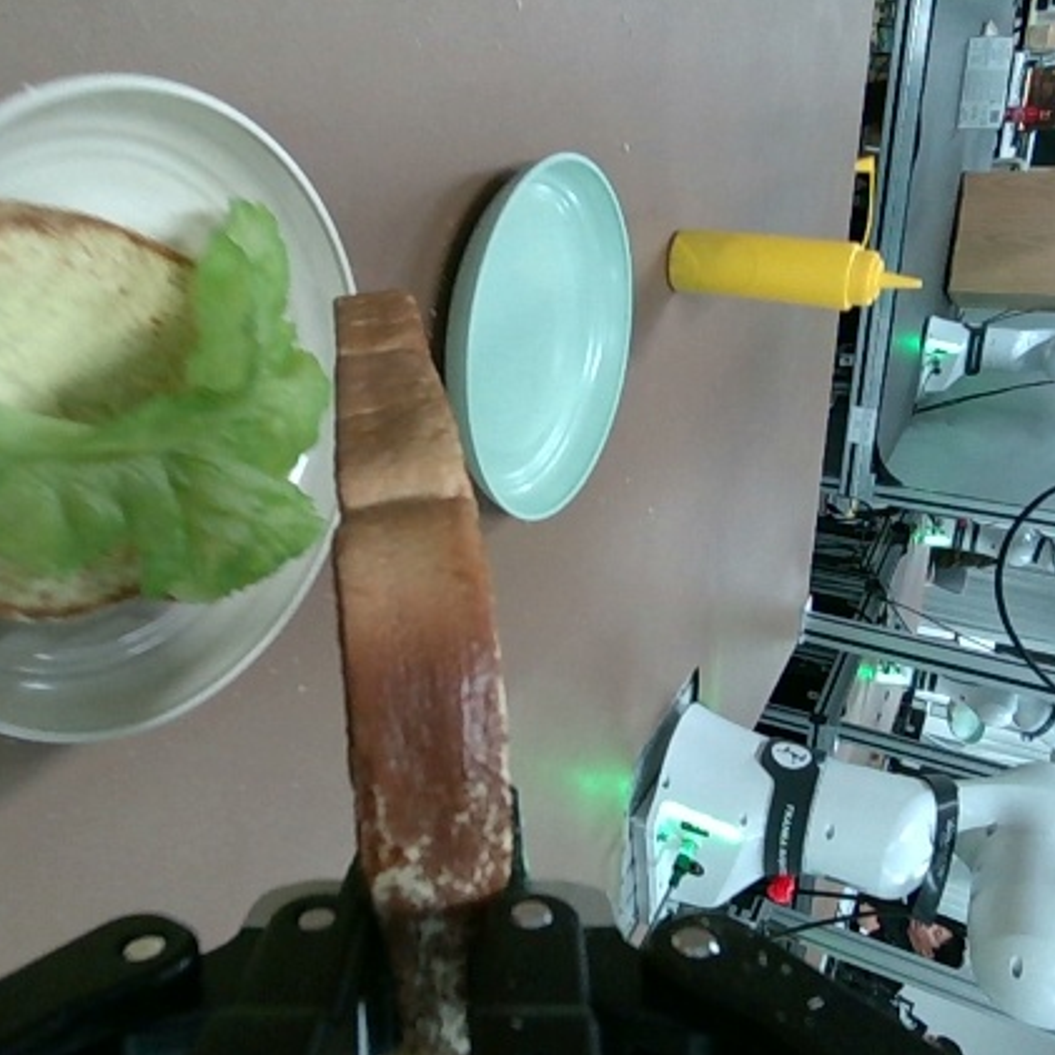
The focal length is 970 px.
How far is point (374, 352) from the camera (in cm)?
17.6
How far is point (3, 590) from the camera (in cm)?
25.2
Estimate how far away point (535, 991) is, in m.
0.098
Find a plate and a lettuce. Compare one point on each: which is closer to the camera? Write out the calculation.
Plate: pixel (540, 311), depth ≈ 55.0 cm
Lettuce: pixel (179, 482), depth ≈ 28.8 cm
Comparison: 28.8 < 55.0
Closer to the camera: lettuce
